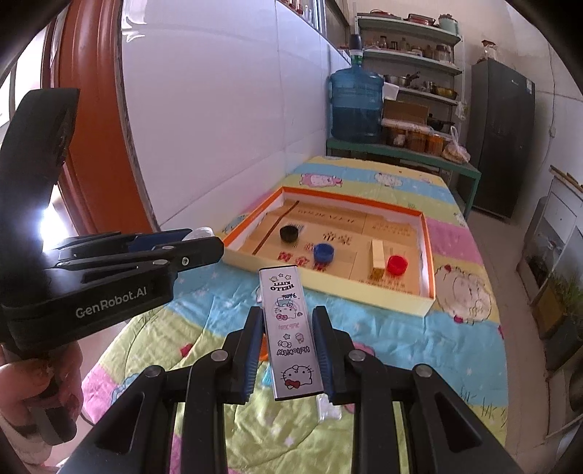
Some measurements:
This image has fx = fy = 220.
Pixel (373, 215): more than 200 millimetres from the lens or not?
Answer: yes
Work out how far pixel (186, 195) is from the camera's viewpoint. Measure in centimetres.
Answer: 32.3 centimetres.
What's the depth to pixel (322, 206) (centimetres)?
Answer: Estimated at 45.6 centimetres.
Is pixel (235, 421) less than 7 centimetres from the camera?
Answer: no
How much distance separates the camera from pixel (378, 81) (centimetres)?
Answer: It's 75.2 centimetres away.
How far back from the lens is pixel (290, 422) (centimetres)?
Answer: Maybe 16.3 centimetres.
